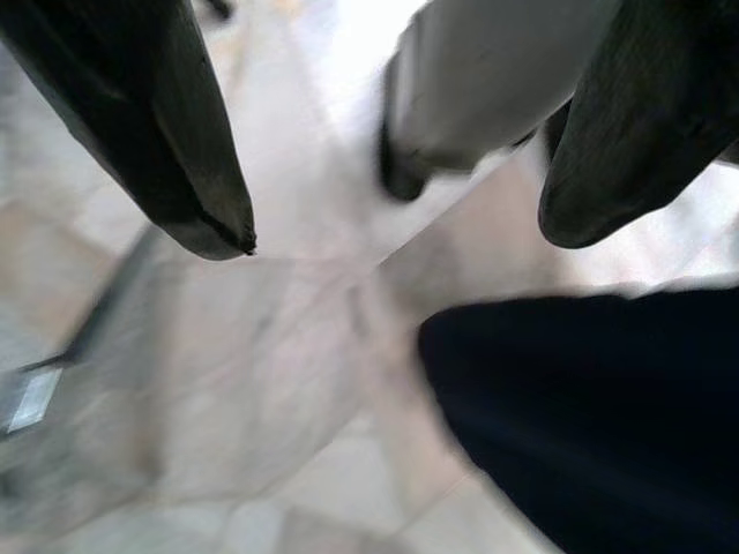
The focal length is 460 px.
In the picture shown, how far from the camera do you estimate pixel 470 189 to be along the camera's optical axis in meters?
0.637

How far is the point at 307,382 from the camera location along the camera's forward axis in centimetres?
61.5

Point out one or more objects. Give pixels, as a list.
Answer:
- dark cloth (601, 417)

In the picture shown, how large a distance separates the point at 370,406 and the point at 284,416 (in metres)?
0.115

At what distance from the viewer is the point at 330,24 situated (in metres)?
0.594

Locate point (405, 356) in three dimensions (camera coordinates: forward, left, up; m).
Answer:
(0.633, -0.048, -0.095)

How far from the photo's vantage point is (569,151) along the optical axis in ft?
0.283

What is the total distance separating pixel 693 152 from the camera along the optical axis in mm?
64

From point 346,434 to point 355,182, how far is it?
0.339 m

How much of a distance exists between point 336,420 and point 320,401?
35 mm

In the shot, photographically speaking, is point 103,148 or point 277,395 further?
point 277,395

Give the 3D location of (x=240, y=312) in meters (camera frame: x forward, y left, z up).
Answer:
(0.597, 0.169, -0.033)

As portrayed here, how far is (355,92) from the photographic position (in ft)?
1.976

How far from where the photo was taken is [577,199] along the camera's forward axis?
8.5 cm

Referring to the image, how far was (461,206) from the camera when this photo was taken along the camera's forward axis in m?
0.635

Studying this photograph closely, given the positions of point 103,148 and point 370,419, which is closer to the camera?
point 103,148

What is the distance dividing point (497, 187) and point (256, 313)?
1.218 feet
